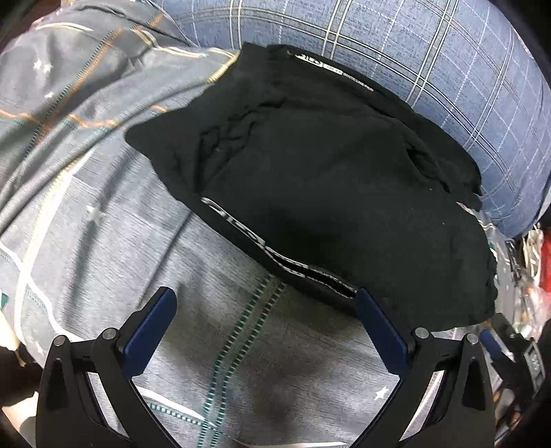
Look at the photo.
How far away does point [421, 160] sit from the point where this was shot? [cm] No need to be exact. That's 20 cm.
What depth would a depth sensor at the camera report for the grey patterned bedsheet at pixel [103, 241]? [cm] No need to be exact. Around 13 cm.
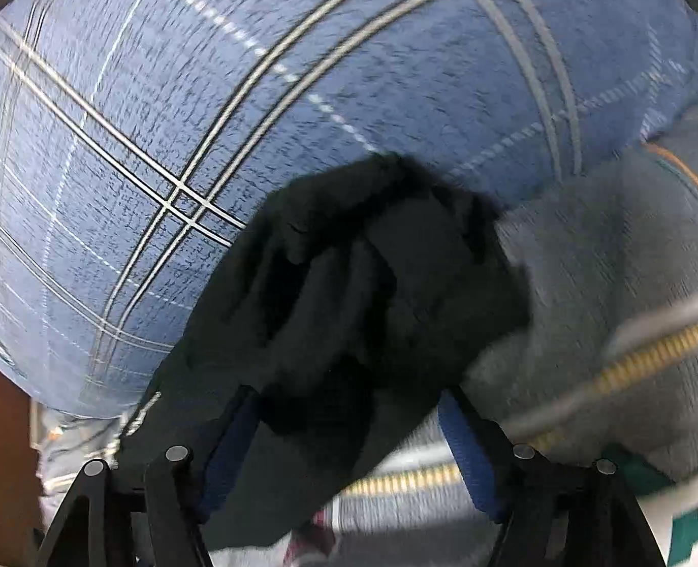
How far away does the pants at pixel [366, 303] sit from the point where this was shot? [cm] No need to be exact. That's 12 cm.
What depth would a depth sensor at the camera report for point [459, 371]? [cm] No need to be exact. Around 11 cm.
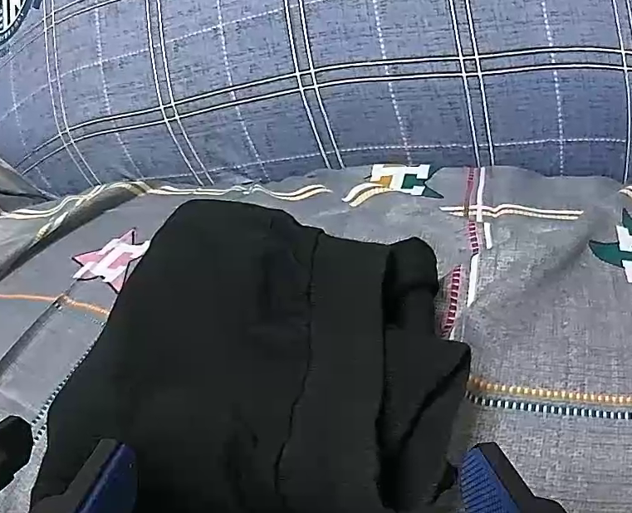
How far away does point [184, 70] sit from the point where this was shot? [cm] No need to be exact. That's 52 cm.
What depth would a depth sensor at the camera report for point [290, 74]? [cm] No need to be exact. Around 49 cm.
